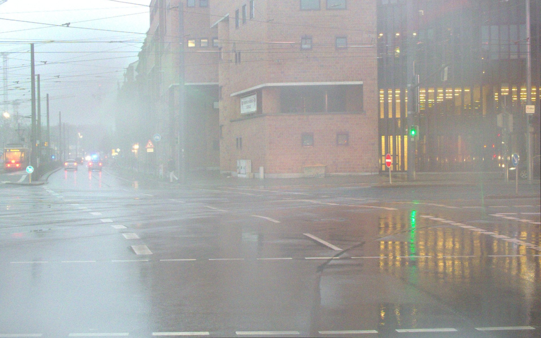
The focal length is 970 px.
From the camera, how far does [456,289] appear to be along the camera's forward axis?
4251 centimetres

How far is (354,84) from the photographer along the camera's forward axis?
66.7 m

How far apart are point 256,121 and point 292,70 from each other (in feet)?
23.8

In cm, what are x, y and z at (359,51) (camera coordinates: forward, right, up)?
(6631, 627, 776)

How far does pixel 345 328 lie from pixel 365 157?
58.1 metres

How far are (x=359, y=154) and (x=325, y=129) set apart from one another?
2910 millimetres

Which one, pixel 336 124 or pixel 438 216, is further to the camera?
pixel 336 124

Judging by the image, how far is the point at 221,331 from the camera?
8205 mm

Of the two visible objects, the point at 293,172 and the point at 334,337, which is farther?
the point at 293,172

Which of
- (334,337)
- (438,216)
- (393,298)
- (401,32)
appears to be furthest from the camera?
(401,32)

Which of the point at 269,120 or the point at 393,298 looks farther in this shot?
the point at 269,120

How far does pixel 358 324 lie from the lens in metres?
8.76

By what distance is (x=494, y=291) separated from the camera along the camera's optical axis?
138 ft

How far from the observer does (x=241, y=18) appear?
251 feet

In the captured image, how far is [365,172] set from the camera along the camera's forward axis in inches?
2616

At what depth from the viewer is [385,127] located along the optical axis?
218 feet

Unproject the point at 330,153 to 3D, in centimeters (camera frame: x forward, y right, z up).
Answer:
(6660, 428, 79)

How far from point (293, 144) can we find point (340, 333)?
58667mm

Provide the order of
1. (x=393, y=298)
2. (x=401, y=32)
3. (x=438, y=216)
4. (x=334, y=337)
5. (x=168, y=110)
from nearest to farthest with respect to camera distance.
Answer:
(x=334, y=337) < (x=393, y=298) < (x=438, y=216) < (x=401, y=32) < (x=168, y=110)

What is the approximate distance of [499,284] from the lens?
4214cm

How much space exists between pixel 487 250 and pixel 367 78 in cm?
2610

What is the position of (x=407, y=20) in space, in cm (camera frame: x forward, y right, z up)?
(6606, 953, 984)

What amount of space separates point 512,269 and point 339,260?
29.5 meters
